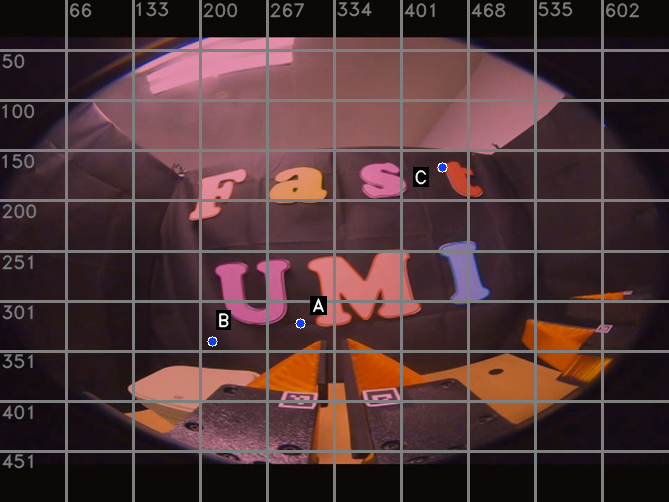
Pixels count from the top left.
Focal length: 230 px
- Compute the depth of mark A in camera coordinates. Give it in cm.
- It's about 71.2 cm away.
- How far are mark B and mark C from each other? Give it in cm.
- That's roughly 133.1 cm.
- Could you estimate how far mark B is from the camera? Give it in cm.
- Roughly 72.4 cm from the viewpoint.
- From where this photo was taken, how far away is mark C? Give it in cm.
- Somewhere near 87.9 cm.
